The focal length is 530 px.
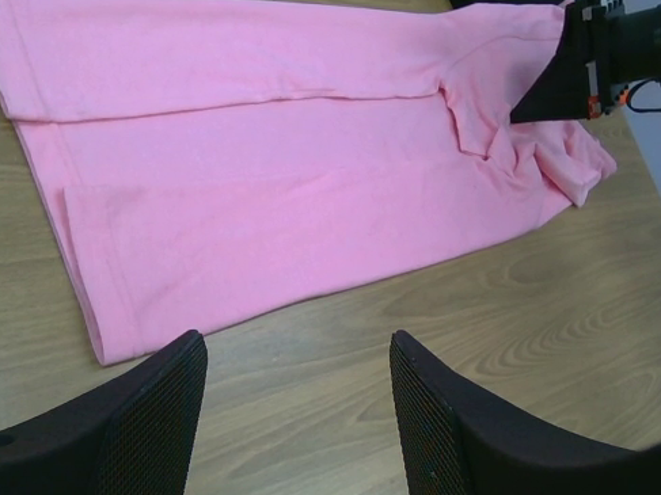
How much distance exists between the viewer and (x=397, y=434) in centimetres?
37.2

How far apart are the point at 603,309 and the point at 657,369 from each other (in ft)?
0.324

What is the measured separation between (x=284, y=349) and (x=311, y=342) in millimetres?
22

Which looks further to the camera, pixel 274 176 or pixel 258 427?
pixel 274 176

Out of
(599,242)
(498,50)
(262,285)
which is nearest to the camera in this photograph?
(262,285)

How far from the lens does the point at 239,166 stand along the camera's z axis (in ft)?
1.252

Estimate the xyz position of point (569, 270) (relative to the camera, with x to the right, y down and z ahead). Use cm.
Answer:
(24.9, 2.5, 55.7)

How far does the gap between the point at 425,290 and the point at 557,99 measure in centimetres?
23.7

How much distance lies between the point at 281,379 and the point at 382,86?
0.287 meters

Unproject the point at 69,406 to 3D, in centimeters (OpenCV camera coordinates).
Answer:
(-4.6, 2.8, 9.0)

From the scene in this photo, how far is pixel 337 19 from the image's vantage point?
491 millimetres

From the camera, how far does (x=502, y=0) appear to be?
616mm

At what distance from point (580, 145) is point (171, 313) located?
20.31 inches

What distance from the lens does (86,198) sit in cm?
31.3

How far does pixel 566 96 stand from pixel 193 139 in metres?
0.351

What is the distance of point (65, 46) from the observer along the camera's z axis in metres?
0.340

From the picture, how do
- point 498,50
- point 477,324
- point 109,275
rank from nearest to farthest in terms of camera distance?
point 109,275 < point 477,324 < point 498,50

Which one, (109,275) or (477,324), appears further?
(477,324)

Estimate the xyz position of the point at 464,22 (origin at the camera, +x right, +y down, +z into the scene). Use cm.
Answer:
(14.0, -23.5, 57.1)

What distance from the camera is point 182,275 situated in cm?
32.8

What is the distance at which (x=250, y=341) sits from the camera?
338mm

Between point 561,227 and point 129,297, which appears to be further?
point 561,227

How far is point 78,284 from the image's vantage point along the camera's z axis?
0.292 m
